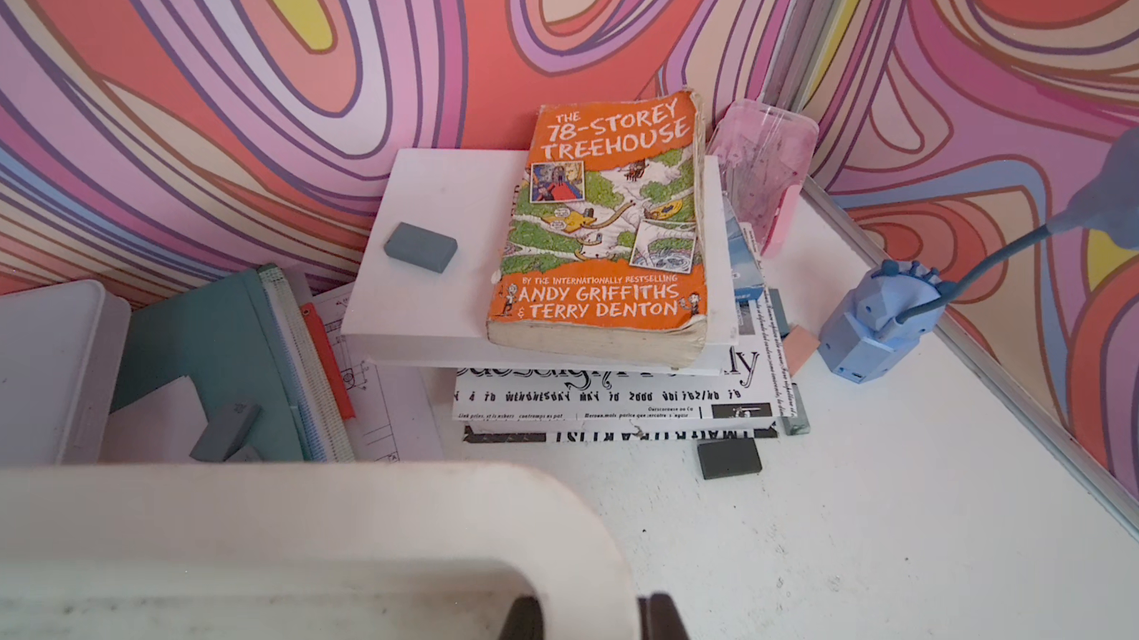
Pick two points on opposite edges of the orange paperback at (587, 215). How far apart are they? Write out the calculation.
Real size ≈ 12.2 cm
Edges: (511, 220), (695, 210)
Size in the image = sqrt((695 - 511)^2 + (220 - 210)^2) = 184 px
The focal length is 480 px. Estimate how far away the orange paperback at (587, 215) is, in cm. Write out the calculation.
Distance = focal length * real size / size in the image = 480 * 12.2 / 184 = 31.8 cm
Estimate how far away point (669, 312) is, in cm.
28.0
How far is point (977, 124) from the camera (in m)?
0.42
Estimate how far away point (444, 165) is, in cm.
38.6
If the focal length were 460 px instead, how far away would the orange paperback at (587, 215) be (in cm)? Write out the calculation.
Distance = focal length * real size / size in the image = 460 * 12.2 / 184 = 30.5 cm
